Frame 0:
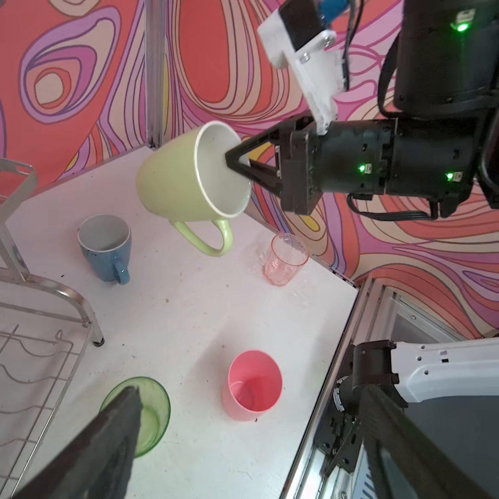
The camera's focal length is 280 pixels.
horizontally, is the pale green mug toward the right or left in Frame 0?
left

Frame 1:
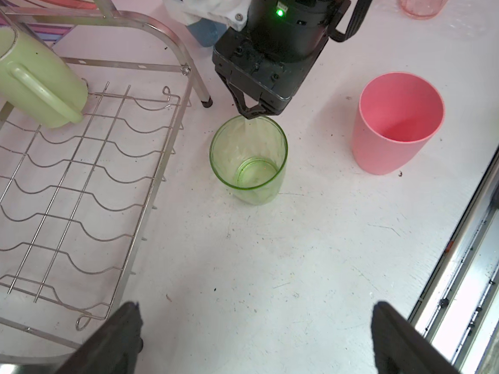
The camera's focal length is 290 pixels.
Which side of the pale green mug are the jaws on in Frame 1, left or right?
right

